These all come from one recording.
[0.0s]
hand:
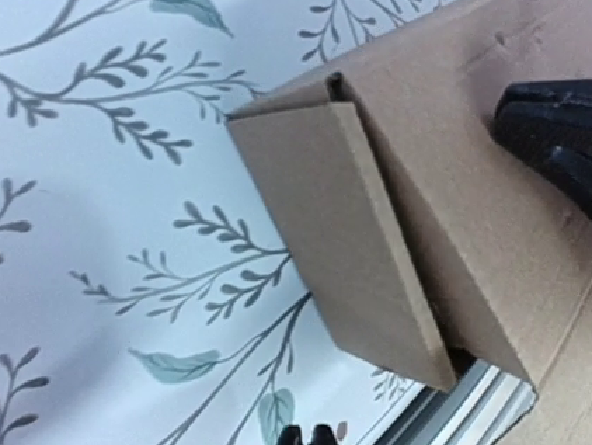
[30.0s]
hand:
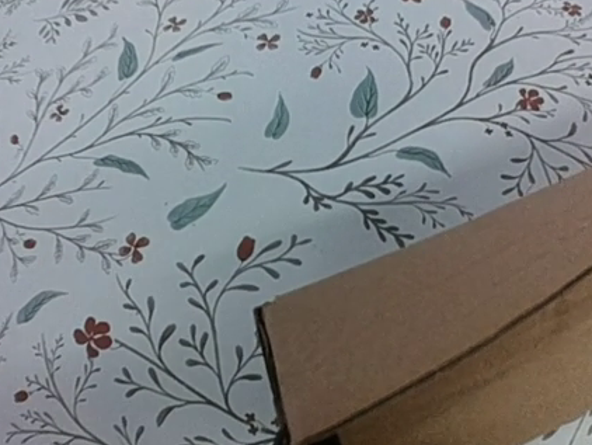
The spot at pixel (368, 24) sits 25.2 cm from the camera.
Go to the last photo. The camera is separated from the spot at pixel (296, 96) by 23.9 cm.
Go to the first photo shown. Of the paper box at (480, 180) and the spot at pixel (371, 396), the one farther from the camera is the spot at pixel (371, 396).
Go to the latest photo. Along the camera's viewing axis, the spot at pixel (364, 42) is 24.7 cm out.
